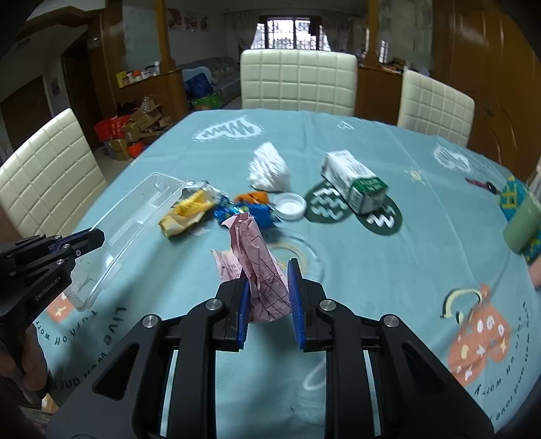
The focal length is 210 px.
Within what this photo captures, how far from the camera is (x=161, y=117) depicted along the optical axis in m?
1.952

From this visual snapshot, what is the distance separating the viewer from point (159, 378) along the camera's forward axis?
0.046 metres

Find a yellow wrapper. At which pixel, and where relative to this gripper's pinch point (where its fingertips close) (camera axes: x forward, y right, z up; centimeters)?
[184,213], offset (11.7, -10.8, 4.1)

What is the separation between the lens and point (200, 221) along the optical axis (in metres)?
0.261

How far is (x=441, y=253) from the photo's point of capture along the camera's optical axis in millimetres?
208

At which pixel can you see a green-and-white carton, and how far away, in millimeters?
[355, 184], 249 millimeters

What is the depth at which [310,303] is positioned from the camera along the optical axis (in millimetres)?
81

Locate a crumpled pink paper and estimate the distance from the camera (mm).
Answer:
(260, 267), 110 mm

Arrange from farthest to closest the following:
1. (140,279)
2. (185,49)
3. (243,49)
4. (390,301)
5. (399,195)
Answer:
1. (243,49)
2. (185,49)
3. (399,195)
4. (140,279)
5. (390,301)

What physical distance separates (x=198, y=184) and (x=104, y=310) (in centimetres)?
20.7

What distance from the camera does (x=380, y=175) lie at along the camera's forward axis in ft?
1.076

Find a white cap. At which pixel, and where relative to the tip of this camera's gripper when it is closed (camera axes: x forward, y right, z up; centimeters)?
(289, 206), offset (14.4, 2.5, 5.0)

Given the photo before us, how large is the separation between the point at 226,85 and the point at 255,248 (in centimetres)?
359.3

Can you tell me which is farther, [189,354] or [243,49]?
[243,49]

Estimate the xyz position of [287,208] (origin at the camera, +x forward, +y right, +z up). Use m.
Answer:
(0.271, 0.023, 0.011)

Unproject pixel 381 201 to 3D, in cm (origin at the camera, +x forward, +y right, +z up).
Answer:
(25.7, 15.3, 2.2)

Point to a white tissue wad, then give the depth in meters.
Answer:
[269,169], 0.275 meters

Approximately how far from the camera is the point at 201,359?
0.049 meters

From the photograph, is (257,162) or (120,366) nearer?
(120,366)

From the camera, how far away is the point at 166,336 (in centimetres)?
6.2

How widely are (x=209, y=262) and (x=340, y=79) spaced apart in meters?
0.669

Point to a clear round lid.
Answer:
[298, 257]

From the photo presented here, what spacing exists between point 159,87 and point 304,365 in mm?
2523
